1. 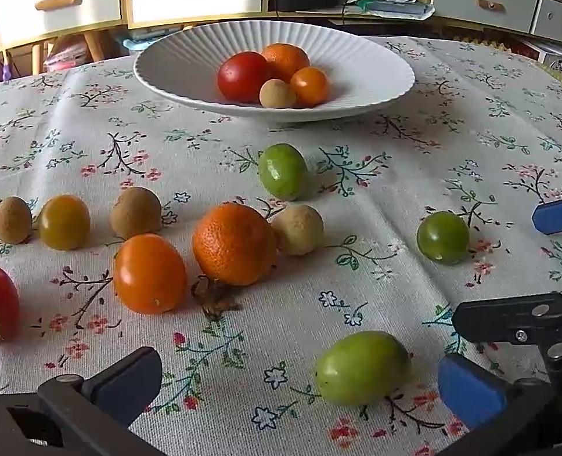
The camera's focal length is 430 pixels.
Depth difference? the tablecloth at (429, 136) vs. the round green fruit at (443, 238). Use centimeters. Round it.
11 cm

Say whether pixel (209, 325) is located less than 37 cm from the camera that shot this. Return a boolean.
true

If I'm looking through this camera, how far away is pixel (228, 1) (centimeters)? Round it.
105 cm

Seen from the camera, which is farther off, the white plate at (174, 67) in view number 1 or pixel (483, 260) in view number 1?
the white plate at (174, 67) in view number 1

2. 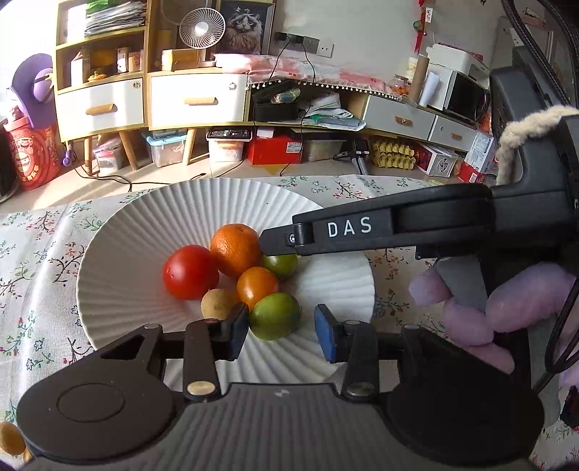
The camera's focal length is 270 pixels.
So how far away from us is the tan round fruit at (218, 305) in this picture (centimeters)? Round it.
16 cm

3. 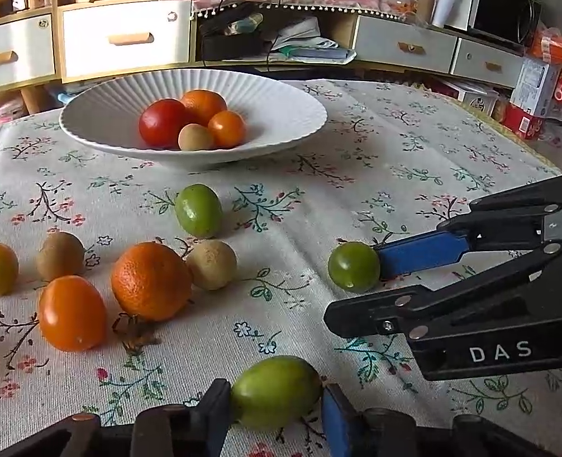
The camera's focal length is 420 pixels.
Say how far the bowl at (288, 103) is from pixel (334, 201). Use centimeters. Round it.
13 cm

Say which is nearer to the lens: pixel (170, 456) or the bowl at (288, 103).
pixel (170, 456)

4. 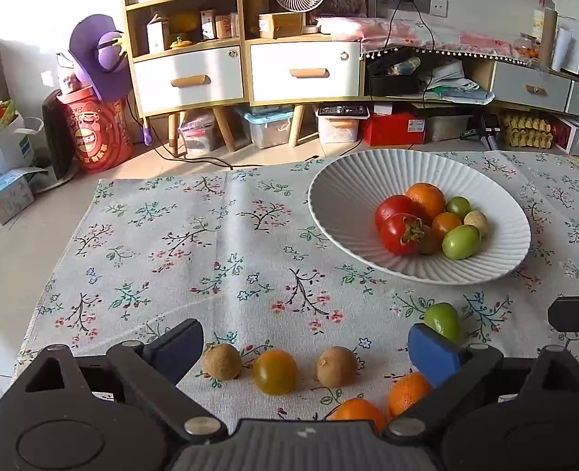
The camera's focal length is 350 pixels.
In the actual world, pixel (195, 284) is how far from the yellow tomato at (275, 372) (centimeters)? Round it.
12 cm

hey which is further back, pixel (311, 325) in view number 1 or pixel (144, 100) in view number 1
pixel (144, 100) in view number 1

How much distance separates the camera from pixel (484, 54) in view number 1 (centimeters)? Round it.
49 cm

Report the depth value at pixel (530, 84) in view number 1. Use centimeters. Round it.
43 cm

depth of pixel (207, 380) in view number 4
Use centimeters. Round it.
21 cm

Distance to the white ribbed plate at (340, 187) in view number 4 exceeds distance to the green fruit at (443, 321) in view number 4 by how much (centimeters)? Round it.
11 cm

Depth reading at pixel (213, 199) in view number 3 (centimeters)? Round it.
24 cm

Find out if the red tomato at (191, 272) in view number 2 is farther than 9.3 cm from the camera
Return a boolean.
true

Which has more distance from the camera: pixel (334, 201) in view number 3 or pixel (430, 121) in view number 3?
pixel (430, 121) in view number 3

